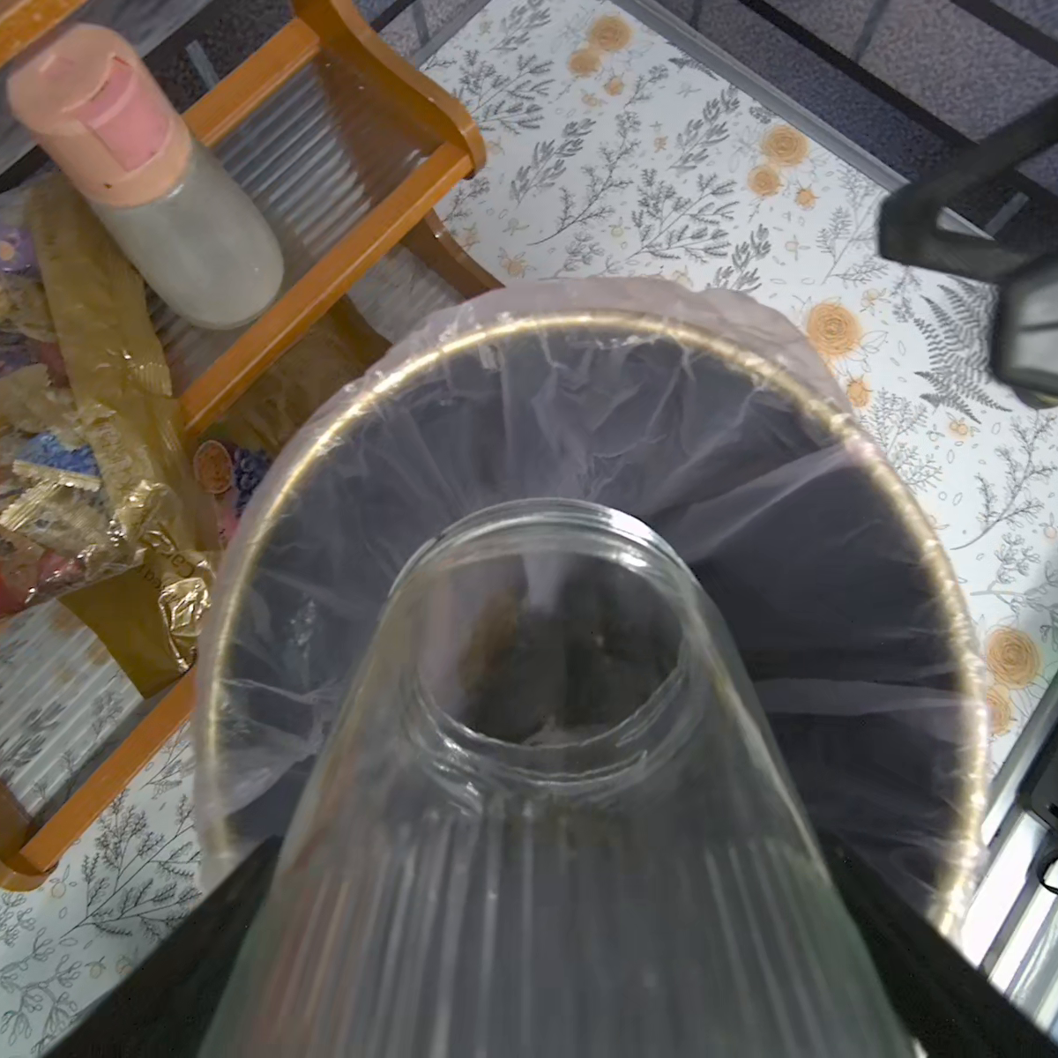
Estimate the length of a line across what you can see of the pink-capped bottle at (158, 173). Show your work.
Physical size ≈ 5.1 cm
Edges: (102, 219), (198, 142)
Size in pixels = √((198 − 102)² + (219 − 142)²) = 123 px
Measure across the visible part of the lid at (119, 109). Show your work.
Physical size ≈ 4.6 cm
Edges: (53, 158), (156, 82)
Size in pixels = √((156 − 53)² + (158 − 82)²) = 128 px
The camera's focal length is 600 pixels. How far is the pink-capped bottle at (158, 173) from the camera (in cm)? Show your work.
Distance from the camera = focal length × physical size / size in pixels = 600 × 5.1 / 123 = 24.9 cm
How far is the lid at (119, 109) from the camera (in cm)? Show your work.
Distance from the camera = focal length × physical size / size in pixels = 600 × 4.6 / 128 = 21.6 cm
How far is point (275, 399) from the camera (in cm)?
41.8
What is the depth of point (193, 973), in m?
0.065
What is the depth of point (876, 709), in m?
0.195
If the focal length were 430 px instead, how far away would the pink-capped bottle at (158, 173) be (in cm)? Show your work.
Distance from the camera = focal length × physical size / size in pixels = 430 × 5.1 / 123 = 17.8 cm
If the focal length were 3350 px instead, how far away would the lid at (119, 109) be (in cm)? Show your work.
Distance from the camera = focal length × physical size / size in pixels = 3350 × 4.6 / 128 = 120.4 cm
